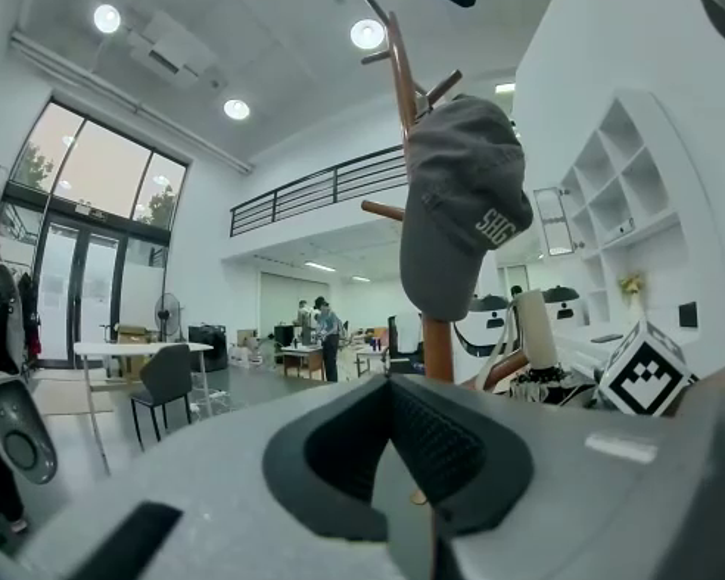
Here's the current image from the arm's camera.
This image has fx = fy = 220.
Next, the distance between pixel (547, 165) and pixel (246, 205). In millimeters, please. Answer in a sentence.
In the real scene, pixel (547, 165) and pixel (246, 205) are separated by 5686 mm, point to point.
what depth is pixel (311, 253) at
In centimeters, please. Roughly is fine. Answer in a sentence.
Measured from the camera, pixel (311, 253) is 520 cm away.
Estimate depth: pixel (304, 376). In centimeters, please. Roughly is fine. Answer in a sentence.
Along the camera's viewing axis, pixel (304, 376) is 378 cm out.
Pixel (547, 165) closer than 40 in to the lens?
Nope.
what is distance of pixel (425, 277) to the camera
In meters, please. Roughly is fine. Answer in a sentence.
The estimated depth of pixel (425, 277) from the camera is 0.21 m.
